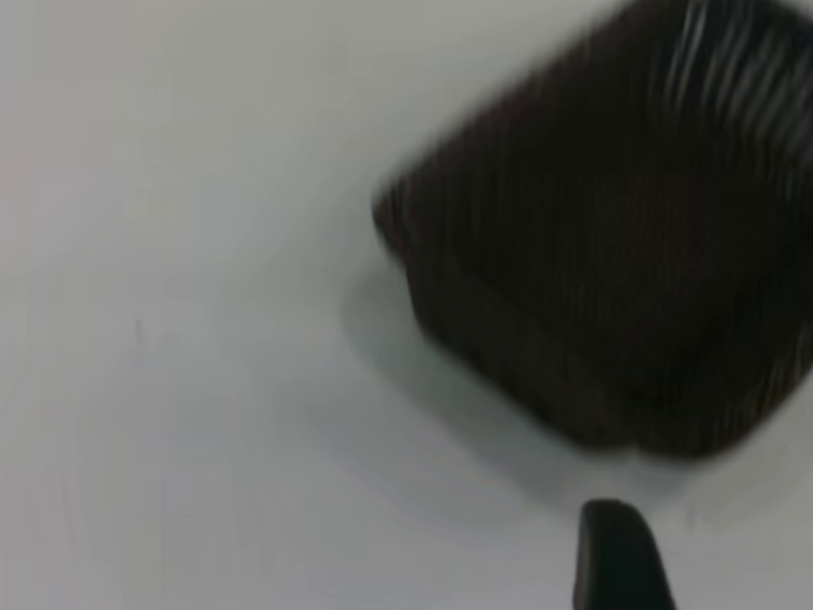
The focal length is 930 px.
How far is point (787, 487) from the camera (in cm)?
48.0
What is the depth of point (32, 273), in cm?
49.4
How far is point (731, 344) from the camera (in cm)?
49.4
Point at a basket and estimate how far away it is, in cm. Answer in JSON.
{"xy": [652, 238], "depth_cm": 53.4}
